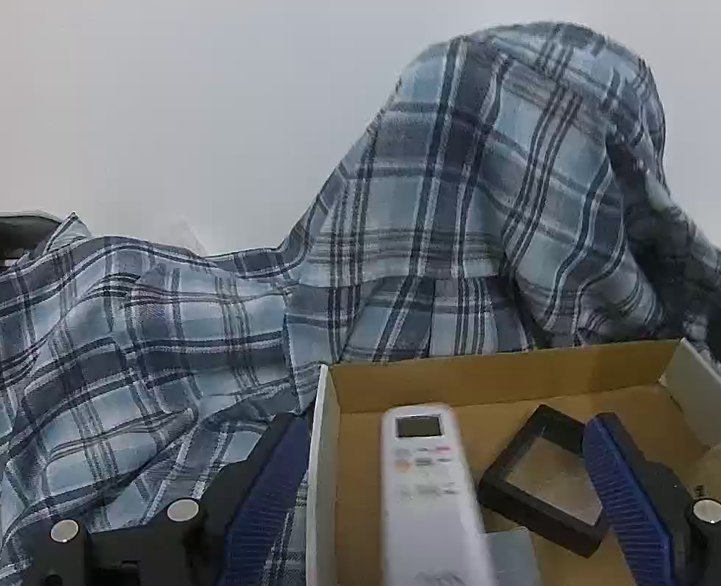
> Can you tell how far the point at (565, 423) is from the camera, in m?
Looks like 0.232 meters.
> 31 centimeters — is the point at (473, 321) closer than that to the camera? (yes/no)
Yes.
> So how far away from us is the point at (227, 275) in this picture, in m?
Approximately 0.310 meters.
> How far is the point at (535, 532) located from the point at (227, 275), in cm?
approx 25.0 centimeters
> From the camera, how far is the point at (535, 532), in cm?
Somewhere near 18.9 centimeters.
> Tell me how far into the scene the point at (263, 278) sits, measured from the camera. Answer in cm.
I'd estimate 31.6 centimeters.
